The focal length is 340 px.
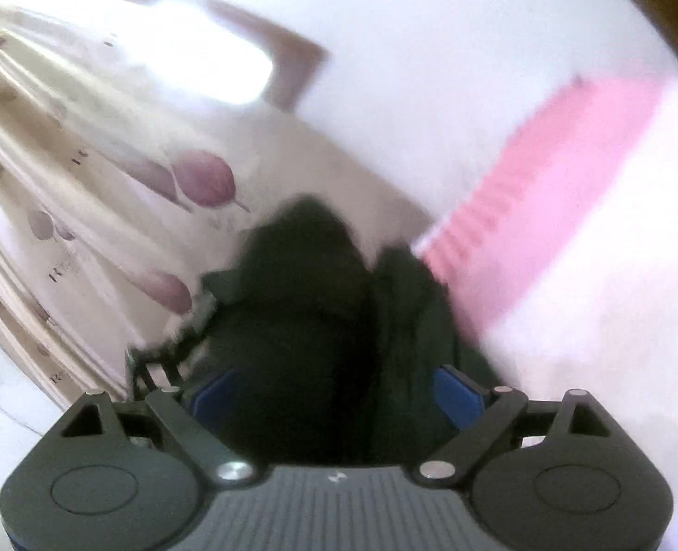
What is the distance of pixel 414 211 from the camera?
23.84 inches

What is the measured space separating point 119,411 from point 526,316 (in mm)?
274

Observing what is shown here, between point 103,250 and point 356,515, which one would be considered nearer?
point 356,515

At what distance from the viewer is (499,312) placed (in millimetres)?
286

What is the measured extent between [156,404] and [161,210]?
2.135 ft

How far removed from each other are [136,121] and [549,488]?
74.7 centimetres

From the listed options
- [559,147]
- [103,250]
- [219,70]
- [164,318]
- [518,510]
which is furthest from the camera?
[164,318]

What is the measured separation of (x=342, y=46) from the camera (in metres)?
0.488

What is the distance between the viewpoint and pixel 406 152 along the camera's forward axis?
561 mm

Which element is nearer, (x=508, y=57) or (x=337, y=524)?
(x=337, y=524)

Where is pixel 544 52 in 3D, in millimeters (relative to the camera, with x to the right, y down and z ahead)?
(338, -380, 414)

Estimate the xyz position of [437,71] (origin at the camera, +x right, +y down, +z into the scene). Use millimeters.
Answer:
(159, -337, 480)

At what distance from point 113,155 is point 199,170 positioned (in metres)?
0.214

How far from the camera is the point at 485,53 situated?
44.5 centimetres

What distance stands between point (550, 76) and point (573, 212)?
1.173 ft

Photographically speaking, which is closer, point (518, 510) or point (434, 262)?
point (518, 510)

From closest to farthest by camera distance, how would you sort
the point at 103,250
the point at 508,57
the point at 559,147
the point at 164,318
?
the point at 559,147 → the point at 508,57 → the point at 103,250 → the point at 164,318

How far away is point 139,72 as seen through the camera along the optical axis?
523 mm

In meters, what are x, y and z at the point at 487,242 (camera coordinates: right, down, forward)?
(0.174, -0.041, 0.382)

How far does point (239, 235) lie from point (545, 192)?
1.665ft

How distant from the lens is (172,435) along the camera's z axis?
6.4cm

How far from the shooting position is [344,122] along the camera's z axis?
55.4cm

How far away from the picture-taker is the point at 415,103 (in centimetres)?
51.5
